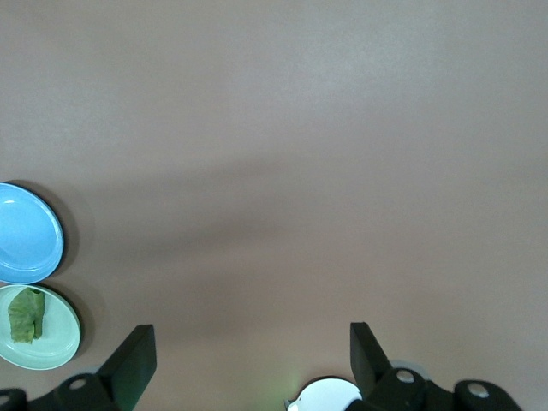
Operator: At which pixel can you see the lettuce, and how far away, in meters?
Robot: (26,314), 0.650 metres
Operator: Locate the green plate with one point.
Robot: (60,342)
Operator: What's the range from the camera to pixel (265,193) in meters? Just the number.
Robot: 0.586
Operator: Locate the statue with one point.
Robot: can't see any statue
